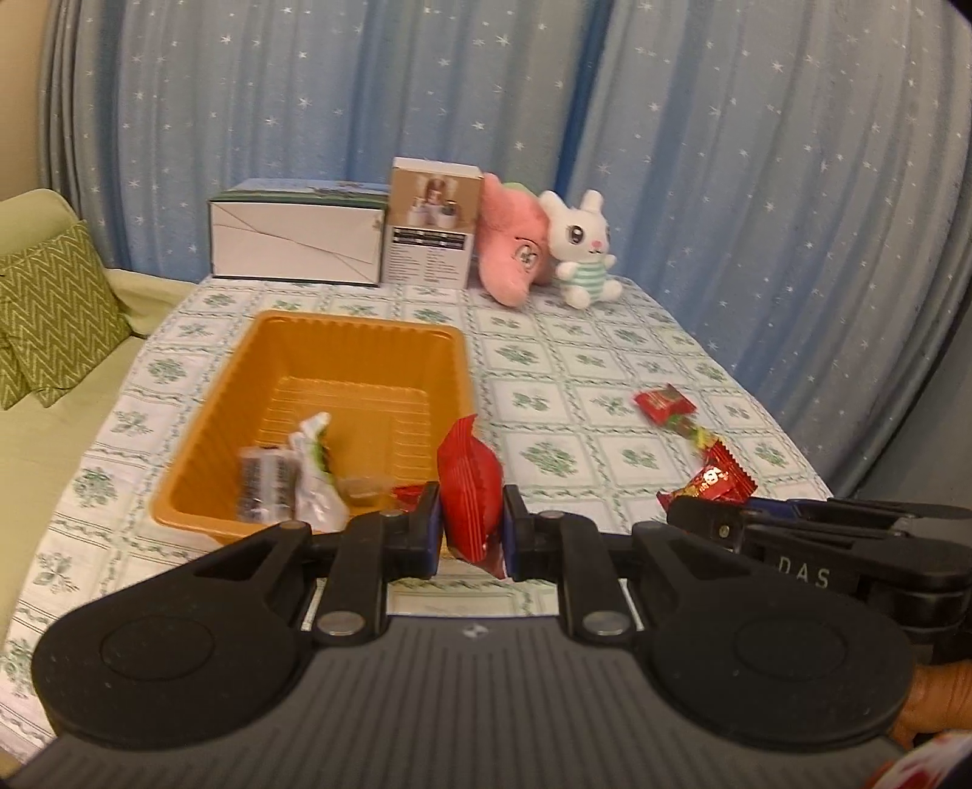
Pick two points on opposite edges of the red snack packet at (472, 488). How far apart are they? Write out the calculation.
Physical size ≈ 1.9 cm
Edge pixels: (439, 492), (502, 485)
Apparent size = √((502 − 439)² + (492 − 485)²) = 63 px
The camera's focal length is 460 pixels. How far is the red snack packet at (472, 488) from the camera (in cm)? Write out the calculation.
Depth = focal length × physical size / apparent size = 460 × 1.9 / 63 = 13.9 cm
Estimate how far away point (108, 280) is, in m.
0.946
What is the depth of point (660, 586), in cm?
7.3
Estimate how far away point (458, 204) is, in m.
0.640
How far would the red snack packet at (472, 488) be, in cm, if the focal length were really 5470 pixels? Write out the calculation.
Depth = focal length × physical size / apparent size = 5470 × 1.9 / 63 = 165.0 cm
